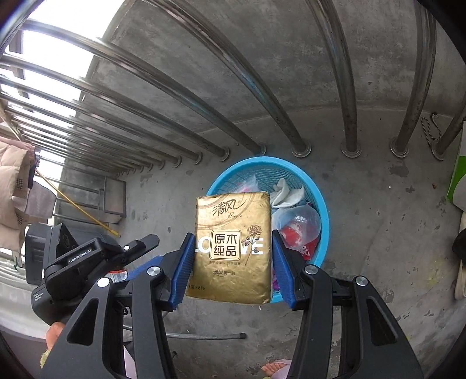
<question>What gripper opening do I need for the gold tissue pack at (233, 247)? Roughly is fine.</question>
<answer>5 cm</answer>
